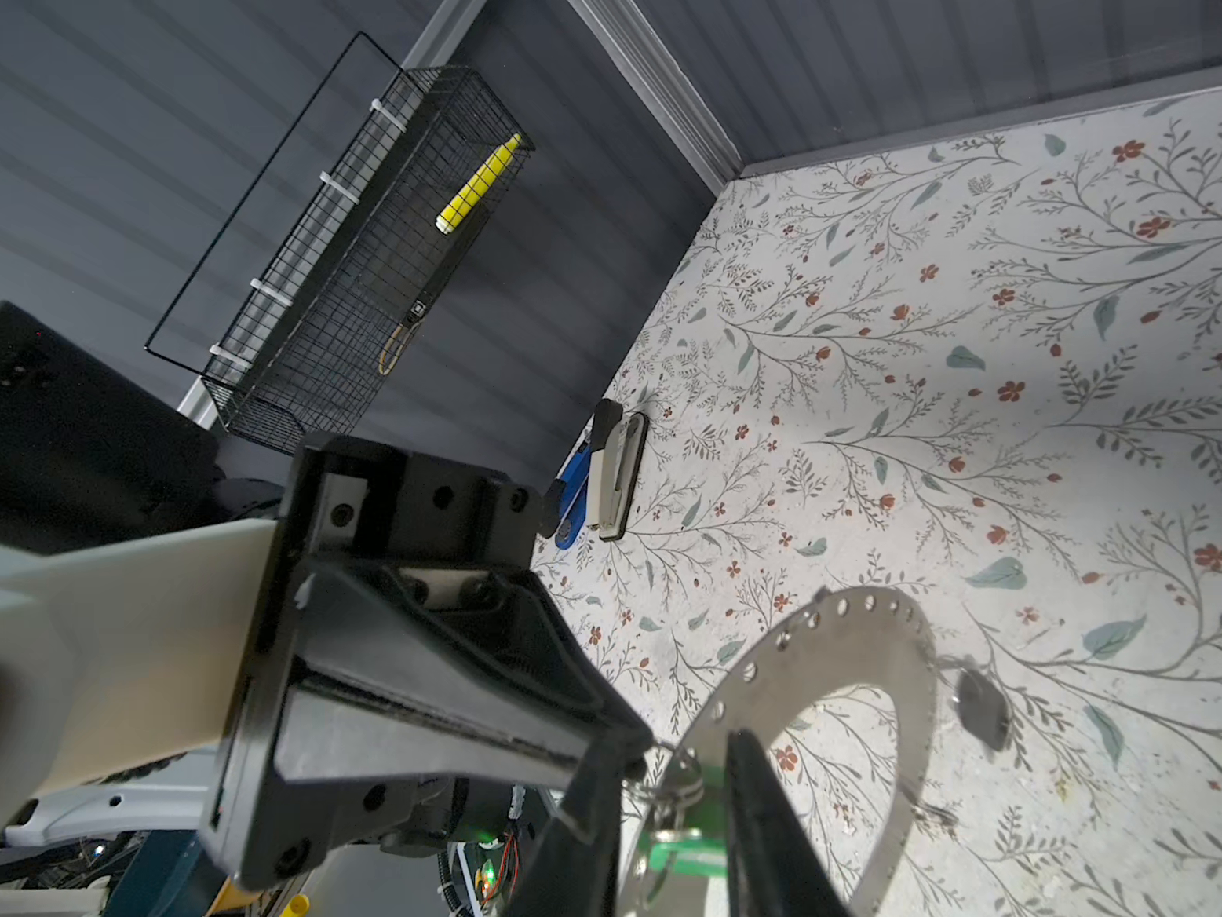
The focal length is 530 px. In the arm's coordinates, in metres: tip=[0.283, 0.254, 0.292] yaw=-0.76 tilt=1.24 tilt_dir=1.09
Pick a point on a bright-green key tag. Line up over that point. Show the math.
Bright-green key tag: at (687, 853)
Going straight down, the gripper lands at: (668, 761)
Error right in the image ≈ -0.005 m, after correcting for the viewing angle (in raw pixels, the point is right of the landing spot)
Error up in the image ≈ -0.011 m
Image right, in the arm's axes = (cos(yaw), sin(yaw)) = (cos(-0.76), sin(-0.76)) = (0.725, -0.689)
Image up, in the arm's axes = (-sin(yaw), cos(yaw)) = (0.689, 0.725)
Move = error right · image right + error up · image up = -0.005 · (0.725, -0.689) + (-0.011) · (0.689, 0.725) = (-0.011, -0.005) m
Target = tip + move = (0.283, 0.254) + (-0.011, -0.005) = (0.272, 0.249) m
Length of the move = √((-0.011)² + (-0.005)²) = 0.012 m
Lined up before the move (within 0.02 m)? 0.012 < 0.02, so yes
